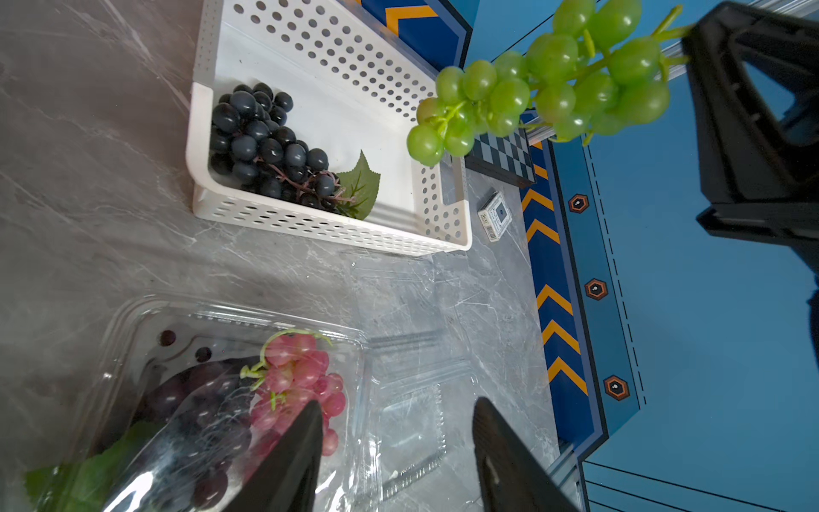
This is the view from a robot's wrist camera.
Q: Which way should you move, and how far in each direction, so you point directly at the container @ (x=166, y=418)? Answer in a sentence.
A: Shift 0.123 m left and 0.053 m down.
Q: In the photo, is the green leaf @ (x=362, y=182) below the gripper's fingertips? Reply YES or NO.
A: NO.
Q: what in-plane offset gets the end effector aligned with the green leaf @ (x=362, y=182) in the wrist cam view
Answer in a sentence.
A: Adjust 0.039 m left and 0.015 m up.
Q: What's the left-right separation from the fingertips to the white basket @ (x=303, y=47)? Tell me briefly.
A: Something like 0.105 m left.
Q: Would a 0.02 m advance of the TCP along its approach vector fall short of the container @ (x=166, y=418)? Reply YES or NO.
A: YES
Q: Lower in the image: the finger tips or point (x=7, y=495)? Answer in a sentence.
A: In the image, point (x=7, y=495) appears lower than the finger tips.
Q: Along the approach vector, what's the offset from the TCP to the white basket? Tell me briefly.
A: 0.307 m.
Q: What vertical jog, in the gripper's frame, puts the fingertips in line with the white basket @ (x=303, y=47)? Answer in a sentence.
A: It's 0.133 m up in the gripper's frame.
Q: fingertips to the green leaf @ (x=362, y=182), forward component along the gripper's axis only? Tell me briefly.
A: 0.231 m along the approach axis.
